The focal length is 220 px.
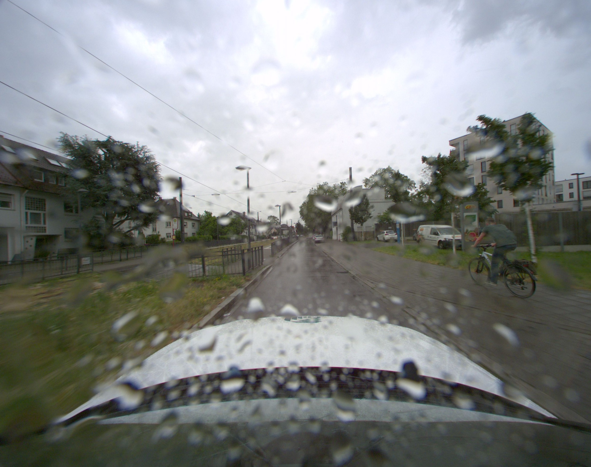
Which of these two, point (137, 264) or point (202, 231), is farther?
point (202, 231)

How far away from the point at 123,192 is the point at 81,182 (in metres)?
3.71

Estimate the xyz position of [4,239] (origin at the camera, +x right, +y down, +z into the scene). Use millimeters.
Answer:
(-25461, 583, 19092)

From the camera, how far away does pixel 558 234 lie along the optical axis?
1392 cm

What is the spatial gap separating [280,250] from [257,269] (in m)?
10.9

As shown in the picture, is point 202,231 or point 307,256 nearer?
point 307,256

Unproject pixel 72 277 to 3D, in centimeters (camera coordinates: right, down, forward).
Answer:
(-1042, 206, 1015)

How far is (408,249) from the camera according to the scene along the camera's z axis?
609 inches

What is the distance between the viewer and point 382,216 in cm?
3229

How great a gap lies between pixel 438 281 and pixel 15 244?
31050 millimetres

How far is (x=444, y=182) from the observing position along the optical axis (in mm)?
11383

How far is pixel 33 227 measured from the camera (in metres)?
20.4

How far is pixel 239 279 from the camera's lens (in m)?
6.77

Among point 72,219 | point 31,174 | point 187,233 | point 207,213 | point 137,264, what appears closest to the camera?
point 137,264

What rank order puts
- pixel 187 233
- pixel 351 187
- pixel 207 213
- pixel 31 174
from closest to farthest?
pixel 31 174
pixel 351 187
pixel 187 233
pixel 207 213

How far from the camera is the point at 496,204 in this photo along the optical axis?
4515 cm

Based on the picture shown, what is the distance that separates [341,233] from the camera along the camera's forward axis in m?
40.7

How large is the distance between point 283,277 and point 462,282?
537 cm

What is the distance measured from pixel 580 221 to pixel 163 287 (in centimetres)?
2274

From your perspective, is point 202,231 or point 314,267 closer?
point 314,267

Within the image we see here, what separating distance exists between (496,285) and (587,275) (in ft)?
8.94

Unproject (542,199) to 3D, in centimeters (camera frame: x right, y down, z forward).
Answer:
(4741, -630, 4323)

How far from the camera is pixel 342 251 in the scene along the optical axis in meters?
18.3
